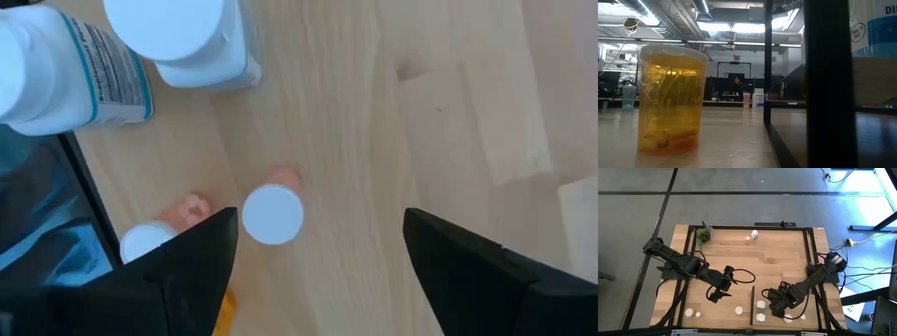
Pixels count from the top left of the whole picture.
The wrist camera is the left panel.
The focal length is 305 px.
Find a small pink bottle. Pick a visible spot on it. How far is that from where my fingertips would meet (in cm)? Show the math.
Where the fingertips would meet: pixel (326, 218), depth: about 10.9 cm
Small pink bottle: pixel (272, 214), depth: about 13.0 cm
Forward = object depth - fingertip depth = 13.0 - 10.9 = 2.1 cm
Right of the fingertips: about -2.1 cm
Down from the fingertips: about 0.2 cm
Distance = sqrt(forward^2 + right^2 + down^2) = sqrt(2.1^2 + (-2.1)^2 + 0.2^2) = 3.0 cm
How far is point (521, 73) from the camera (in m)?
0.217
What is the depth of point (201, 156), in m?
0.189
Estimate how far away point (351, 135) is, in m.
0.185
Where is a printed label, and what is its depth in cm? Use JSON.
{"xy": [89, 79], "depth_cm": 12.8}
